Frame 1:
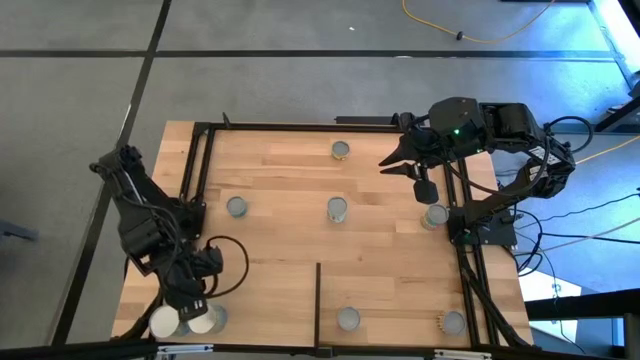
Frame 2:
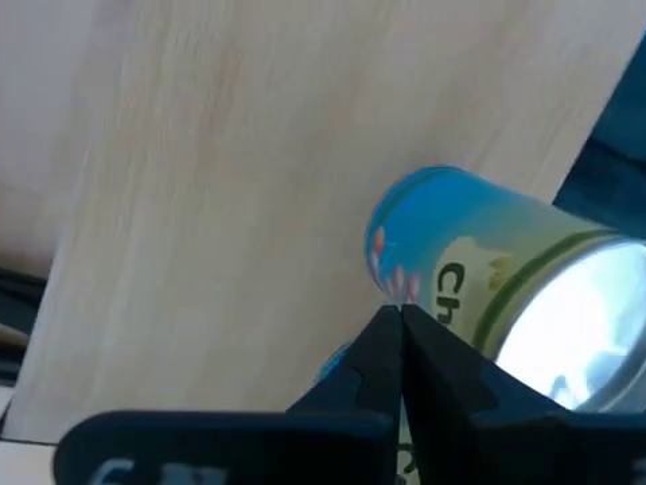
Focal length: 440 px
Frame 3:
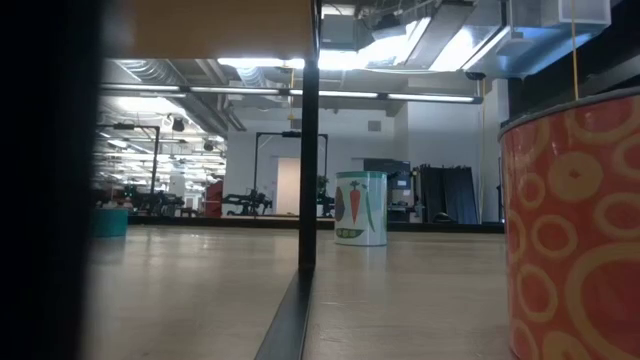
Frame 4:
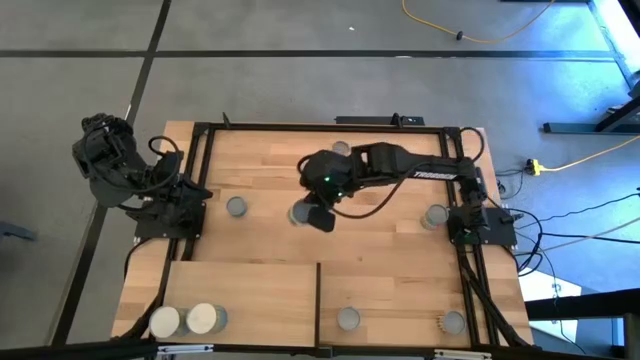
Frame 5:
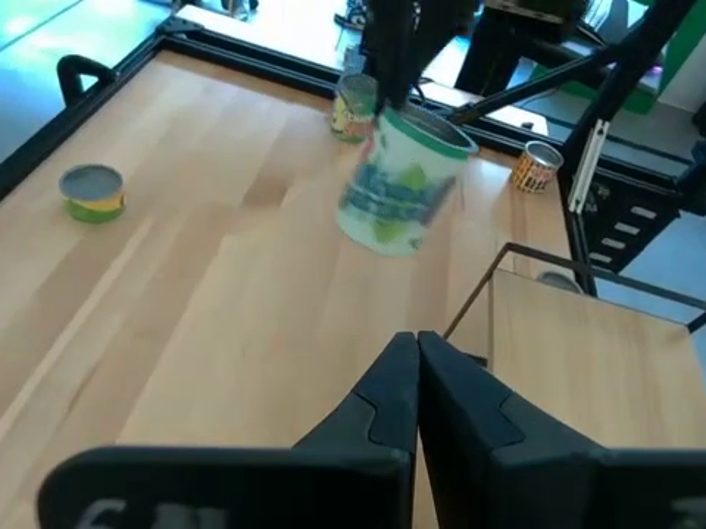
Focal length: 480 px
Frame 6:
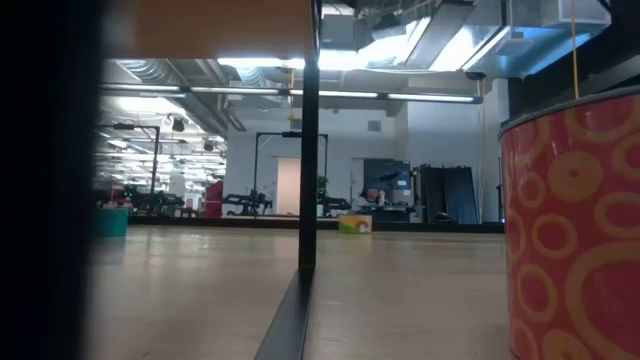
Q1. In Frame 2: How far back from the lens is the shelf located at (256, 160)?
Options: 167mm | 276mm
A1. 167mm

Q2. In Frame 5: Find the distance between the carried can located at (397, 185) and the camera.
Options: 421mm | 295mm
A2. 295mm

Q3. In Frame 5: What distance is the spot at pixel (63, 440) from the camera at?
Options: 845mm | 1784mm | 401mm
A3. 401mm

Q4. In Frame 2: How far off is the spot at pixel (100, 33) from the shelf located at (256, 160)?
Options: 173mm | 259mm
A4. 173mm

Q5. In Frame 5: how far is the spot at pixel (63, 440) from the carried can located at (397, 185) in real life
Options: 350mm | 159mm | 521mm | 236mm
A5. 350mm

